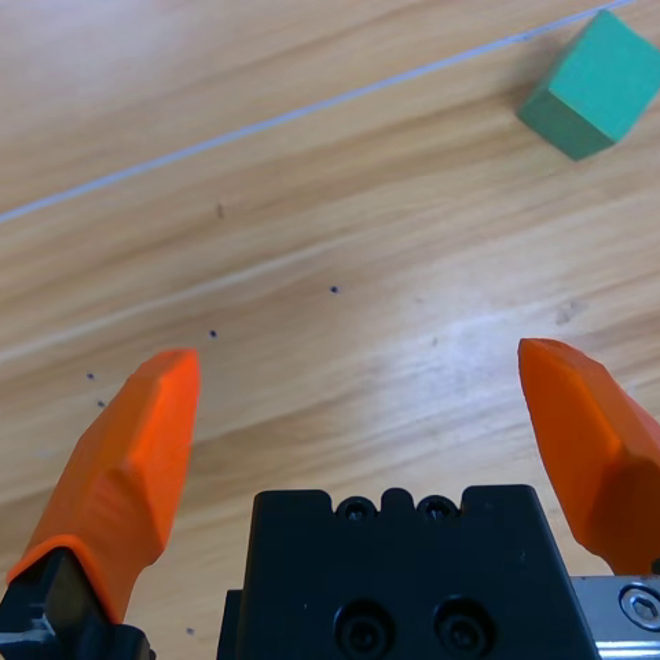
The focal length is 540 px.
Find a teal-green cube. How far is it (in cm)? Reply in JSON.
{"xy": [605, 79], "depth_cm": 22.6}
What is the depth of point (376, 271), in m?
0.277
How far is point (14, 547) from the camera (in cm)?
29.7
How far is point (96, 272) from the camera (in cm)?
27.9
